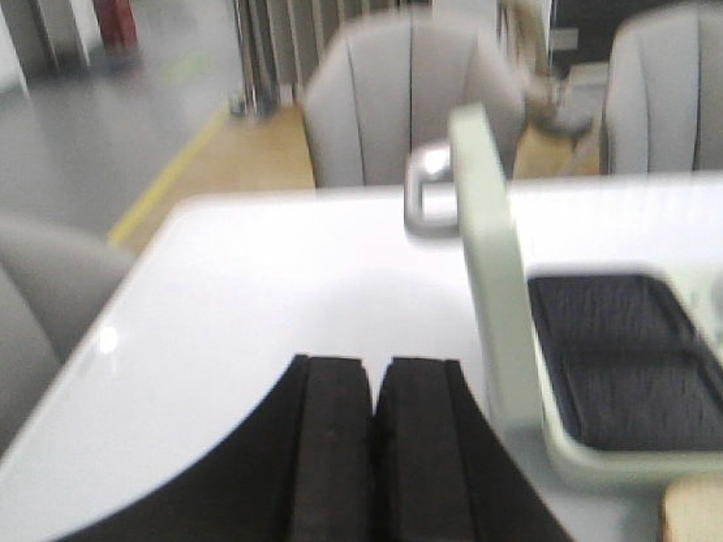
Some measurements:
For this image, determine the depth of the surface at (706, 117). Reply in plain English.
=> Maybe 1.37m.
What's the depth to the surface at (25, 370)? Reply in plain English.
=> It's about 0.76m away.
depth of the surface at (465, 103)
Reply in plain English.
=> That's 1.45m.
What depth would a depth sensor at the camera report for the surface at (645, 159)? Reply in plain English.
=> Around 1.36m.
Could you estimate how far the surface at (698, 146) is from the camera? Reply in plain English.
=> Around 1.39m.
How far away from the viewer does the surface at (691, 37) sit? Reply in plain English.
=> It's roughly 1.33m from the lens.
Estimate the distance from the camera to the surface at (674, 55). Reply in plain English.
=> The surface at (674, 55) sits about 1.32m away.
